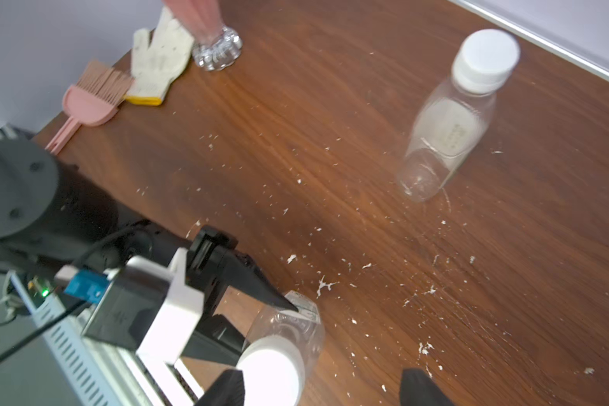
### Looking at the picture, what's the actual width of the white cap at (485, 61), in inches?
1.6 in

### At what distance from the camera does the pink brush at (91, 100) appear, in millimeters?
483 mm

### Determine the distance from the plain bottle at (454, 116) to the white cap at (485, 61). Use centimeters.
4.3 cm

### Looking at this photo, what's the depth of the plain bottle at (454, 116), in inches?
9.2 in

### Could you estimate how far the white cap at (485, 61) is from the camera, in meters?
0.198 m

